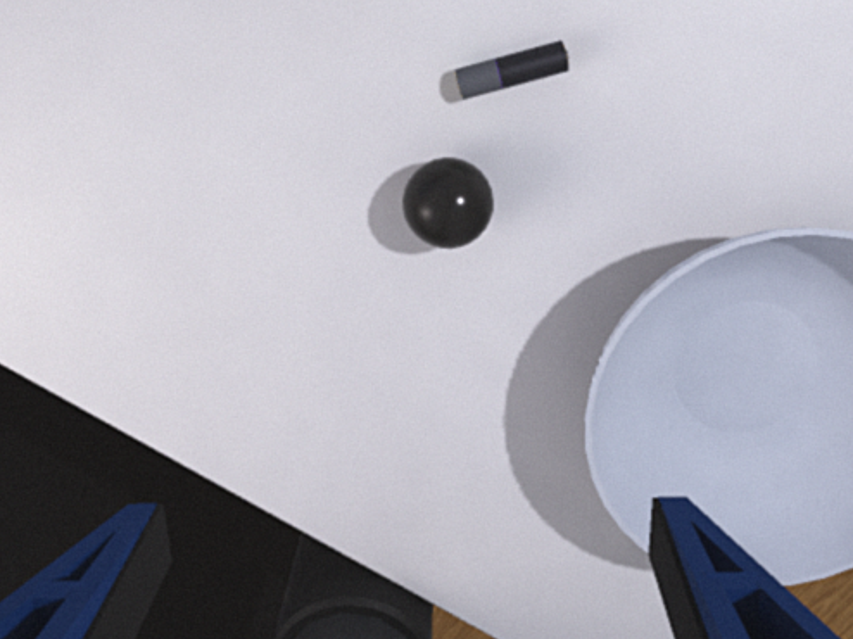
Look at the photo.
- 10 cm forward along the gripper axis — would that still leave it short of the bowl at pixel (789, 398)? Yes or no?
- Yes
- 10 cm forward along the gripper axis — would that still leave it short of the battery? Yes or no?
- Yes
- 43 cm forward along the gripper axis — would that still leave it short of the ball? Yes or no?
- No
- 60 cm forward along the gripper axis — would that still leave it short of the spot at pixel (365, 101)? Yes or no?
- No
